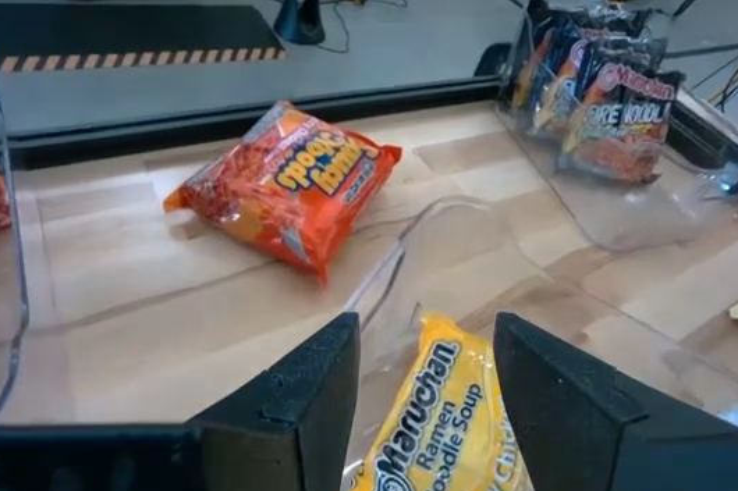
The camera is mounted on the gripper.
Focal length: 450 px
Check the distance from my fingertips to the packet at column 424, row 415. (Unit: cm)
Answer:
About 13.9 cm.
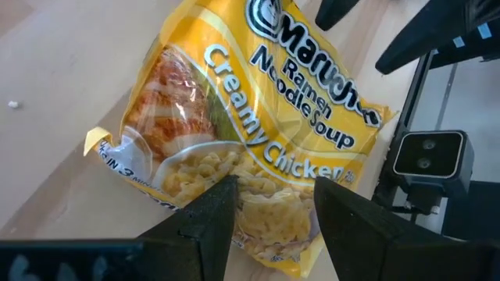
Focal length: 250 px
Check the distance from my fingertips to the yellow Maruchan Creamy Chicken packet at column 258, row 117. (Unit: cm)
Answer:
About 3.1 cm.
